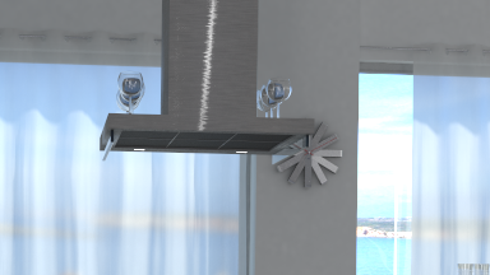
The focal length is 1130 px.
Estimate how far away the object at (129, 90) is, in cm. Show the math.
Endpoints: (131, 72), (130, 113)
Physical span ≈ 19.8 cm
Apparent span = sqrt((131 - 130)^2 + (113 - 72)^2) = 41 px
Depth = focal length * physical span / apparent span = 1130 * 19.8 / 41 = 545.7 cm
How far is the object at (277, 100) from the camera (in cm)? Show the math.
Endpoints: (276, 81), (276, 118)
Physical span ≈ 18.1 cm
Apparent span = 118 - 81 = 37 px
Depth = focal length * physical span / apparent span = 1130 * 18.1 / 37 = 552.8 cm
